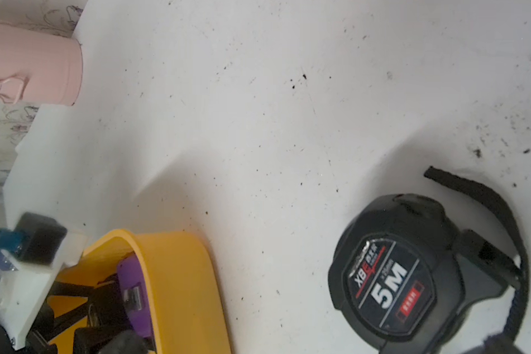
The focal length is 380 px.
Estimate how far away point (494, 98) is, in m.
0.182
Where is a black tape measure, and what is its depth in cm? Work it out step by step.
Position in the image: (413, 269)
Edge pixels: (372, 345), (507, 205)
Size in pixels = √((507 - 372)² + (345 - 205)²) = 194 px
Physical size ≈ 8.6 cm
Depth = focal length × physical size / size in pixels = 380 × 8.6 / 194 = 16.8 cm
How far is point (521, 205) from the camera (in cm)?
17.4
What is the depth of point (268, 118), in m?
0.280
